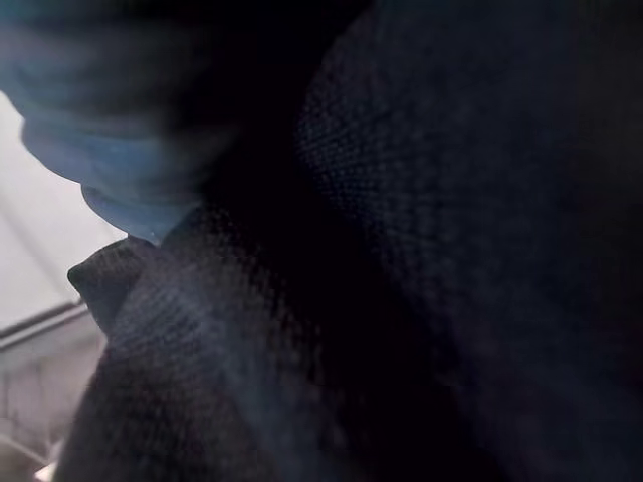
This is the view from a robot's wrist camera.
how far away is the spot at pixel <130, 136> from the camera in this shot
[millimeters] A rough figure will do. 62 millimeters.
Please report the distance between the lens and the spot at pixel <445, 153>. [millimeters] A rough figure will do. The camera is 45 millimeters from the spot at pixel <445, 153>.
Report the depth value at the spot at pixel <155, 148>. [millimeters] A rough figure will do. It's roughly 63 millimeters from the lens.
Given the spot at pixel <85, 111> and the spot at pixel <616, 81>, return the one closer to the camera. Pretty sure it's the spot at pixel <616, 81>.
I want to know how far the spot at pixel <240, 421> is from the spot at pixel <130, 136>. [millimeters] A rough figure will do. Straight line: 56 millimeters.
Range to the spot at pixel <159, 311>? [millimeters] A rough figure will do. Depth: 63 millimeters.
